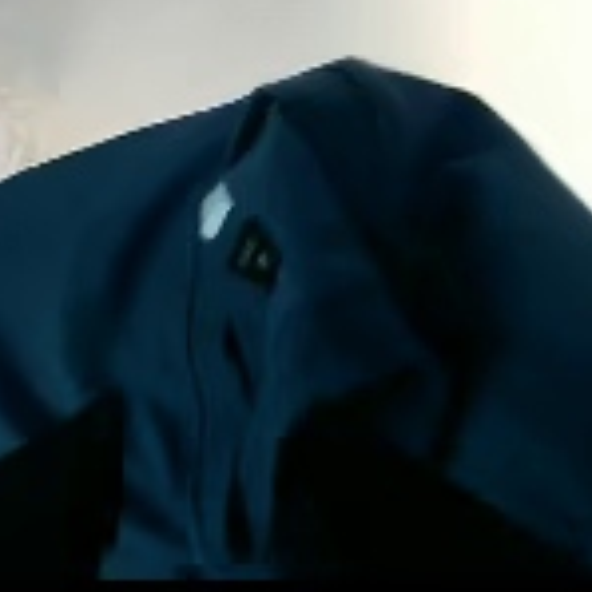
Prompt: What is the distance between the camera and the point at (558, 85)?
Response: 222 millimeters

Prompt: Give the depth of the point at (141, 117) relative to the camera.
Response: 305 millimeters

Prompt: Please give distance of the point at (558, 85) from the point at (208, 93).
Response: 111 millimeters

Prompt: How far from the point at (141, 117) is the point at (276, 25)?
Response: 62 millimeters

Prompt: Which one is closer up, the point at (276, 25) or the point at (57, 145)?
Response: the point at (276, 25)

